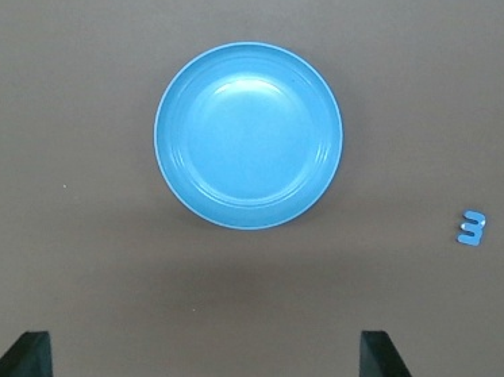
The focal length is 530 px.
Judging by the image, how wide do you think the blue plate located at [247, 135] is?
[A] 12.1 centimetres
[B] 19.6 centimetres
B
